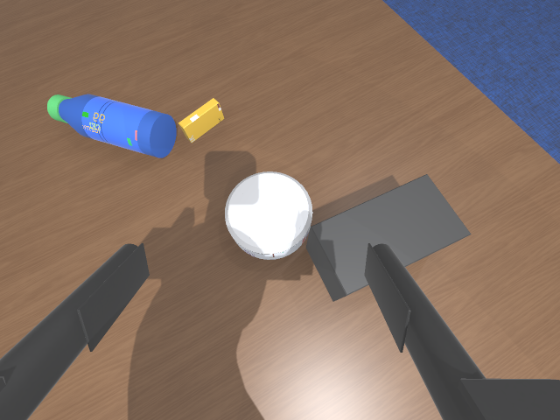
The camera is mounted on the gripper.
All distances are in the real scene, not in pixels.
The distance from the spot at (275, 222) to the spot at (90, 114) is 23.1 centimetres.
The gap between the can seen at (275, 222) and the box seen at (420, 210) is 0.5 centimetres.
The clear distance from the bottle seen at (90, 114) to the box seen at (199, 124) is 1.0 centimetres.
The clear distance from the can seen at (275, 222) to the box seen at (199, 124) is 9.5 centimetres.
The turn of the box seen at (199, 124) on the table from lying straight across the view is 43 degrees.
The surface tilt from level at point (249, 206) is 0 degrees.
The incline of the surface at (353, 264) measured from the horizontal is 0 degrees.
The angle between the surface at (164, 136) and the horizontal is 90 degrees.
